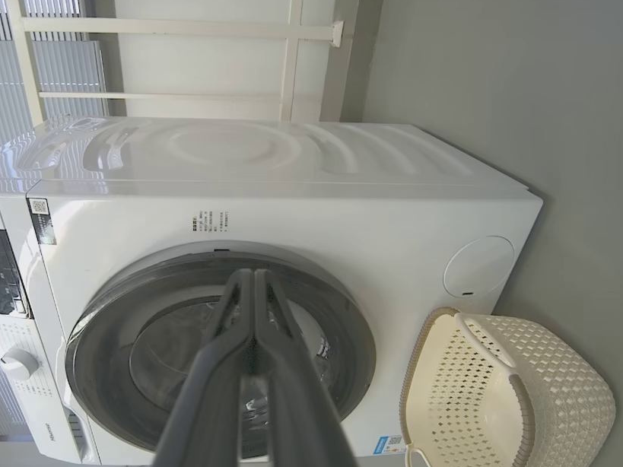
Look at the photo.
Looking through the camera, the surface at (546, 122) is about 56.1 cm away.
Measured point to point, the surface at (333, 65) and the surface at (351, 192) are 85.4 cm apart.
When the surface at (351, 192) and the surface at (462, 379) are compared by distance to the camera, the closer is the surface at (351, 192).
